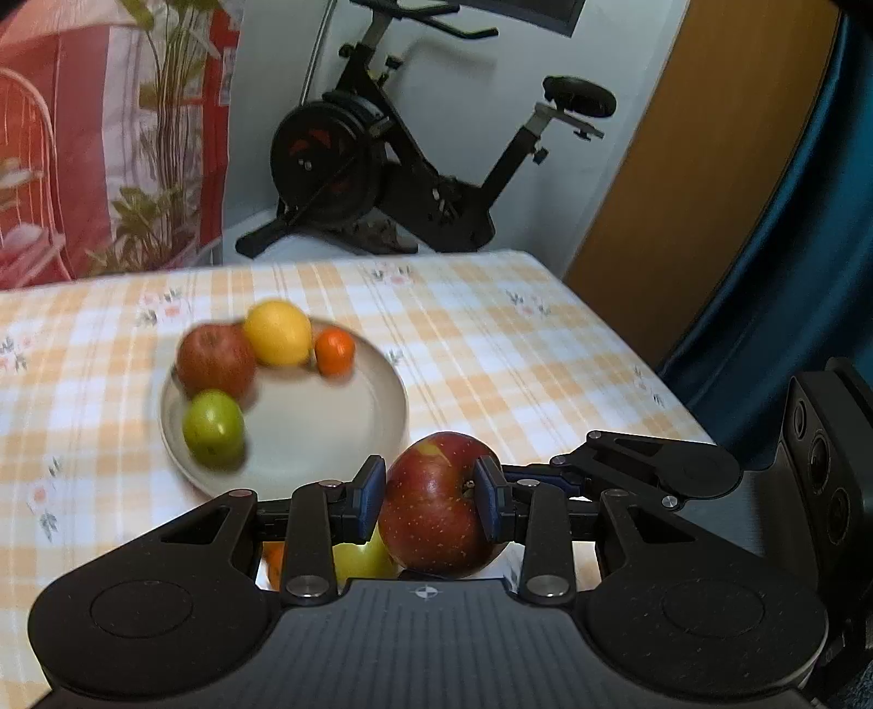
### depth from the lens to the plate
Looks like 30.9 centimeters.

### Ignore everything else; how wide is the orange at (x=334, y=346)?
My estimate is 3.3 centimeters.

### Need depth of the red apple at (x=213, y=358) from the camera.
Approximately 26.6 centimeters.

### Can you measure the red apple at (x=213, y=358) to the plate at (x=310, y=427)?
Close to 9.3 centimeters.

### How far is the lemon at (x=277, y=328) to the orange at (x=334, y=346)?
They're about 5.0 centimeters apart.

